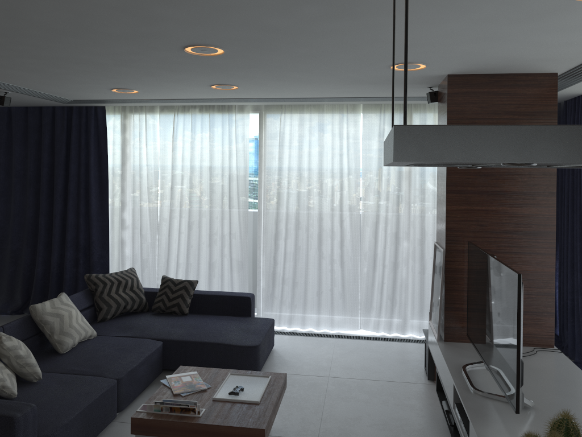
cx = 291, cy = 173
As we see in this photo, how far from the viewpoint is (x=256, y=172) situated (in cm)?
595

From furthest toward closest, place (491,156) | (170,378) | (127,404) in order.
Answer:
(127,404) > (170,378) > (491,156)

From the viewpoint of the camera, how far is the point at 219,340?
441cm

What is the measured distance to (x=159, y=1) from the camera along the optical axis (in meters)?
2.28

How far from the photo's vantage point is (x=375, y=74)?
154 inches

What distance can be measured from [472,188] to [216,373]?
2331mm

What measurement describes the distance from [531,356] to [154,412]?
2.59m

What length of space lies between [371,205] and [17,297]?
4477mm

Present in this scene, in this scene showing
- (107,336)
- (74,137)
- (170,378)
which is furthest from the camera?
(74,137)

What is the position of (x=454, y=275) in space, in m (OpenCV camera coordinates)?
(1.25, 0.77, 3.84)

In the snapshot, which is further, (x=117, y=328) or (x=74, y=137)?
(x=74, y=137)

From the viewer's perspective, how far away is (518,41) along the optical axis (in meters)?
2.89

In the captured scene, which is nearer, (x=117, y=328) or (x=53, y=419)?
(x=53, y=419)

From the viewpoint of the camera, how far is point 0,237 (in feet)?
20.5

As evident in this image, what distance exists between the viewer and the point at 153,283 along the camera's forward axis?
6.02m

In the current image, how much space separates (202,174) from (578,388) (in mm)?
4218

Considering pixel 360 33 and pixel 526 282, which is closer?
pixel 360 33

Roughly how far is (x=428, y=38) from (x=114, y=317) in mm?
3995

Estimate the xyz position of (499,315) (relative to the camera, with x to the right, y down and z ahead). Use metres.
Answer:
(1.18, 0.80, 2.84)

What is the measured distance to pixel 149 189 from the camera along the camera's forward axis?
19.7 feet

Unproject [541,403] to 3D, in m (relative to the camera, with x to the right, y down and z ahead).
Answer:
(1.41, 1.29, 2.82)

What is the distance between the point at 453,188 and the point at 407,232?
1.77 m

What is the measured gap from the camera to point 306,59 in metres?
3.41
